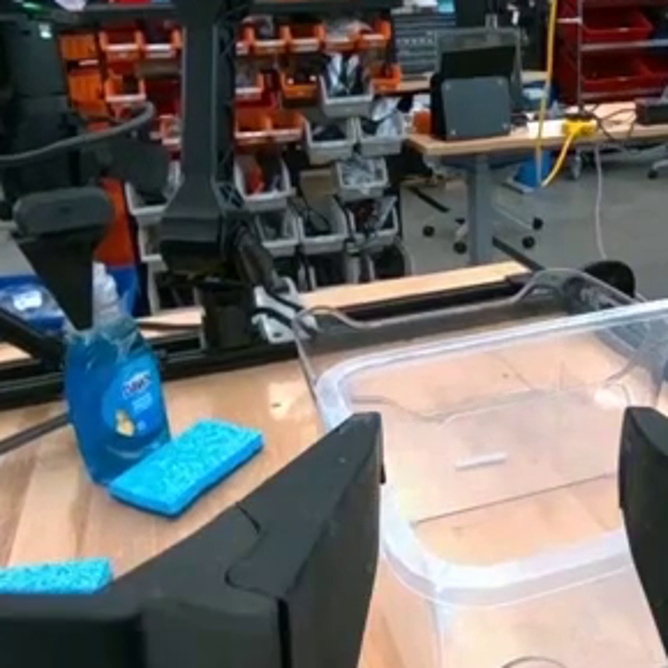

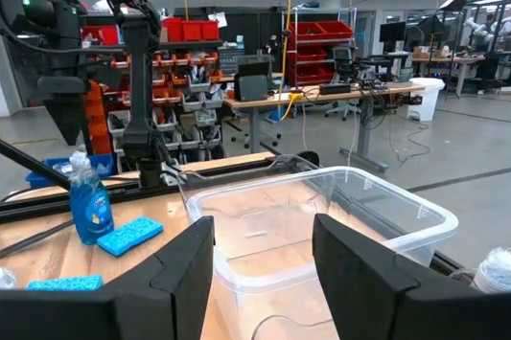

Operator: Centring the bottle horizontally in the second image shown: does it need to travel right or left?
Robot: right
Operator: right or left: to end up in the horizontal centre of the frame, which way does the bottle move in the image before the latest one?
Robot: right
